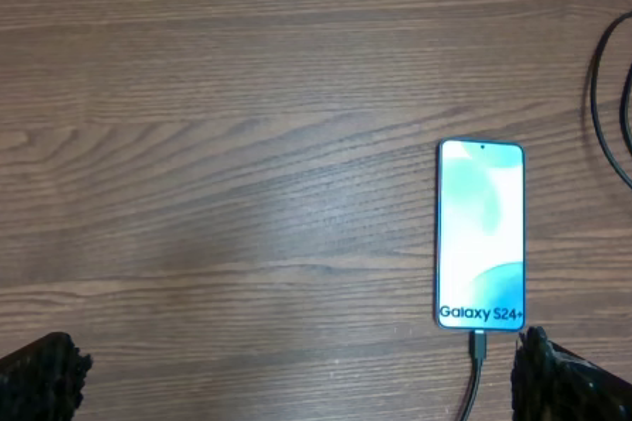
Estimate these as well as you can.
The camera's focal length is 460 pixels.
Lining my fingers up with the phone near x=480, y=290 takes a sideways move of one hundred forty-five millimetres right.
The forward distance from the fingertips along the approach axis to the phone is two hundred thirty-five millimetres.
